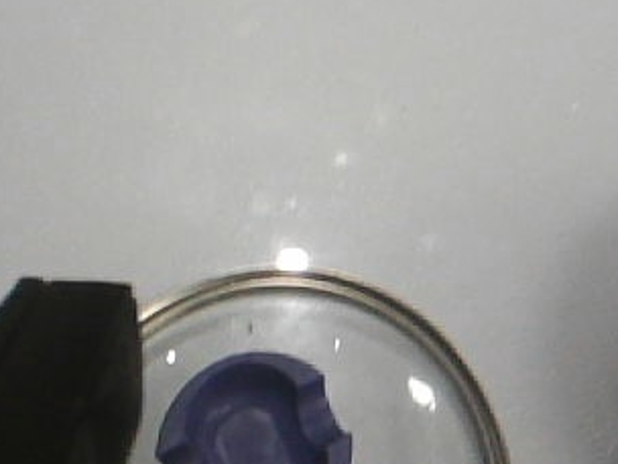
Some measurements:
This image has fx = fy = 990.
- the spot at 352,206 observed depth: 0.434 metres.
- Euclidean distance the spot at 352,206 to the spot at 301,300: 0.049 metres.
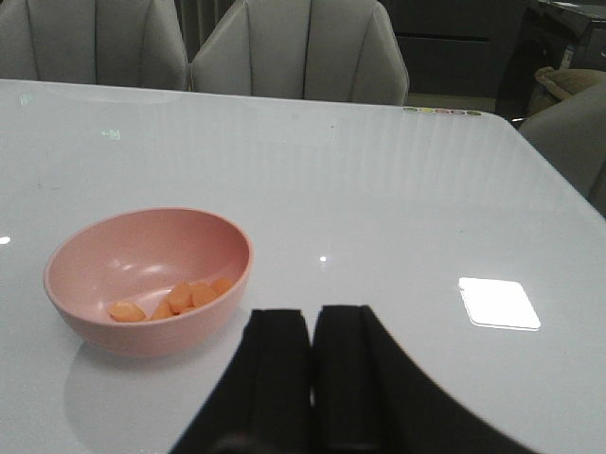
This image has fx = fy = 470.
- the pink bowl seen at 143,275 observed depth: 0.373 metres.
- Euclidean distance the pink bowl seen at 143,275 to the ham seen at 186,297: 0.052 metres.
